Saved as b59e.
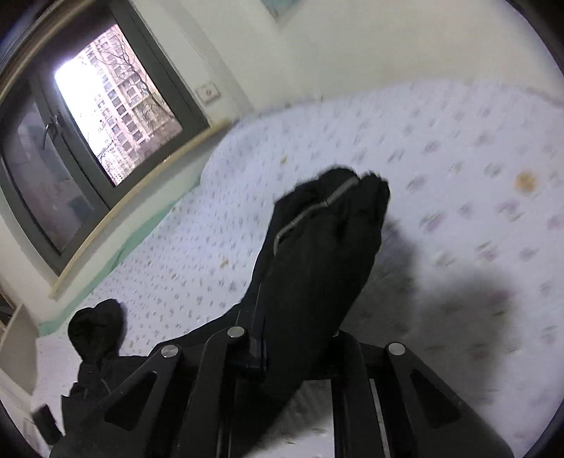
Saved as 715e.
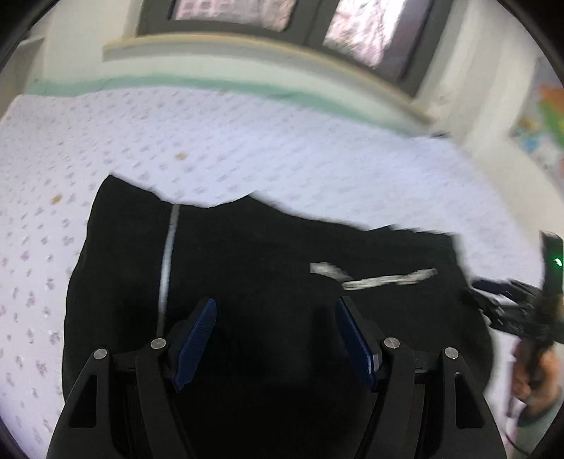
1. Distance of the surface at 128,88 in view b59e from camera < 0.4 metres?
No.
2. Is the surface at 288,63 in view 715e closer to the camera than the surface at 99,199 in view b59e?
Yes.
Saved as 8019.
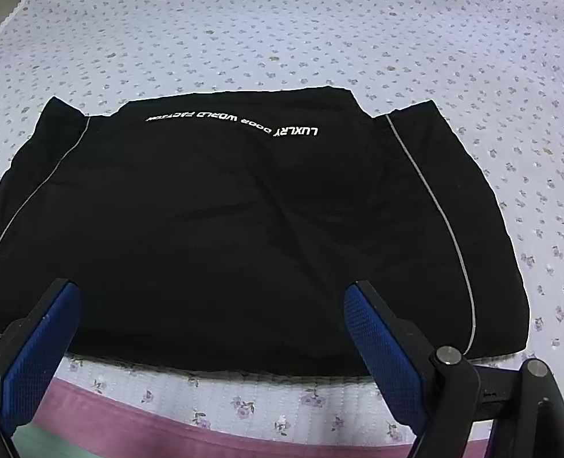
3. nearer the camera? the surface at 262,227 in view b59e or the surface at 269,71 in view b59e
The surface at 262,227 in view b59e.
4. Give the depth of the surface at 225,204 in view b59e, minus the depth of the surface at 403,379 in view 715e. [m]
0.429 metres.
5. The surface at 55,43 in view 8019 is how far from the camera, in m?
Roughly 0.674 metres.
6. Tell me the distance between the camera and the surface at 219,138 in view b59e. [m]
Roughly 0.752 metres.
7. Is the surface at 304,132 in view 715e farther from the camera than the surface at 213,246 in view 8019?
Yes.
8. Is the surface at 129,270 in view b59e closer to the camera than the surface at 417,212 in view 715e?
No.
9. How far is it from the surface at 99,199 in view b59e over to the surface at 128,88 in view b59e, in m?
Roughly 0.511 metres.
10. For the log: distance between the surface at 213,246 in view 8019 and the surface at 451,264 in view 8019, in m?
Roughly 0.177 metres.
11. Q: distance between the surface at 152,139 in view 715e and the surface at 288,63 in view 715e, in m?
Roughly 0.533 metres.
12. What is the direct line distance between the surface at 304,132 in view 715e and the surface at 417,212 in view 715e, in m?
Roughly 0.307 metres.
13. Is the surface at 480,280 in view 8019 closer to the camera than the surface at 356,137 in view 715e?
Yes.
